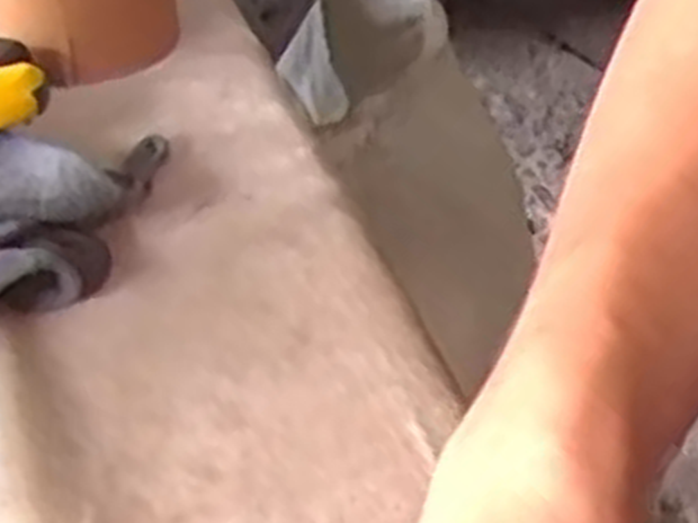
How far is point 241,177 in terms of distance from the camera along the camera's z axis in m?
0.473

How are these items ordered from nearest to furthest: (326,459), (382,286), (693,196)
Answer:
(693,196), (326,459), (382,286)

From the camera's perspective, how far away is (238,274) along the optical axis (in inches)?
16.63

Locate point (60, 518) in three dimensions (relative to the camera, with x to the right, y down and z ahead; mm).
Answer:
(-77, 69, 330)

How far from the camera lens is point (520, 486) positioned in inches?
8.36

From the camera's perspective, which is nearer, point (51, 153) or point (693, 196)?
point (693, 196)

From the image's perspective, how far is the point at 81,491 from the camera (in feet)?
1.112

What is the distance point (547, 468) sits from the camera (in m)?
0.213

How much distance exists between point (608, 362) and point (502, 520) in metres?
0.040

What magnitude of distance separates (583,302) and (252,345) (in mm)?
171

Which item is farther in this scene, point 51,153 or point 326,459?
point 51,153

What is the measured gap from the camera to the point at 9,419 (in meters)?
0.358

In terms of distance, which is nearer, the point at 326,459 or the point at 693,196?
the point at 693,196

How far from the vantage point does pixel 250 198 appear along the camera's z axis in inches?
18.13

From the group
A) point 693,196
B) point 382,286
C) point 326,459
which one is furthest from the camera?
point 382,286

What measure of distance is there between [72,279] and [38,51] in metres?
0.161

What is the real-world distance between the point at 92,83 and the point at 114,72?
0.041ft

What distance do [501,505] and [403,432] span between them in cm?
15.0

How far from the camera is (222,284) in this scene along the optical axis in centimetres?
41.8

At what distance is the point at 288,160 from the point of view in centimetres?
47.9

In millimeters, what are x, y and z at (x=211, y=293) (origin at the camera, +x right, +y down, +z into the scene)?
(-47, 11, 415)

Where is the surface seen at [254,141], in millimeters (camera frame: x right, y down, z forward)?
(-38, -49, 492)

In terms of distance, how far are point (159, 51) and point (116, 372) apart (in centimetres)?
22.1
